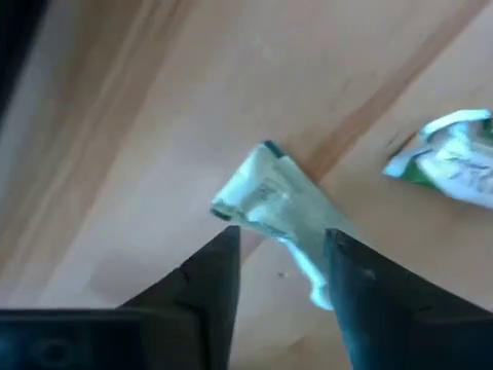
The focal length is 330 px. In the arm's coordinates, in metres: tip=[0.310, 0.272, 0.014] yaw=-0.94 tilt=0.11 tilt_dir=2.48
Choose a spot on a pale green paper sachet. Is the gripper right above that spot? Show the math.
Pale green paper sachet: at (270, 195)
Spot straight below the gripper: (288, 242)
Error right in the picture ≈ -0.005 m
Error up in the picture ≈ 0.016 m
Picture right, in the arm's axes = (cos(yaw), sin(yaw)) = (cos(-0.94), sin(-0.94)) = (0.590, -0.808)
Picture up, in the arm's axes = (-sin(yaw), cos(yaw)) = (0.808, 0.590)
Move = error right × picture right + error up × picture up = -0.005 × (0.590, -0.808) + 0.016 × (0.808, 0.590) = (0.010, 0.013) m
Goal = tip + move = (0.310, 0.272) + (0.010, 0.013) = (0.320, 0.285) m
Length of the move = √(0.010² + 0.013²) = 0.016 m
Lined up (within 0.02 m)? 0.016 < 0.02, so yes
